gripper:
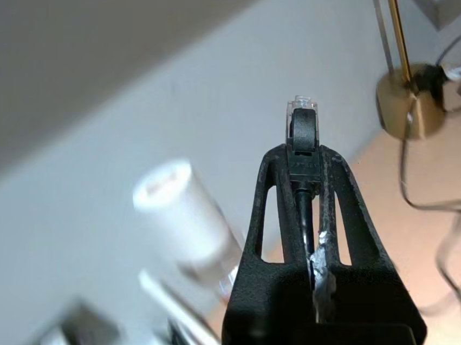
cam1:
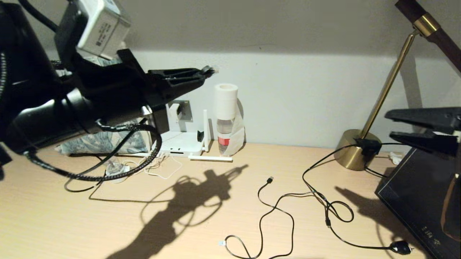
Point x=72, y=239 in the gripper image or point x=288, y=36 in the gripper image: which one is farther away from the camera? Point x=288, y=36 in the gripper image
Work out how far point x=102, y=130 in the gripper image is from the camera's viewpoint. 40.5 centimetres
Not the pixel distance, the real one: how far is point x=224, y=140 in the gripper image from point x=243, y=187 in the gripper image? 8.2 centimetres
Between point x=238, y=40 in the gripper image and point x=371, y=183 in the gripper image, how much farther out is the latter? 17.0 centimetres
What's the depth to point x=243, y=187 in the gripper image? 52.5 centimetres
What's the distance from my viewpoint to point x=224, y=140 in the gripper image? 48.7 centimetres
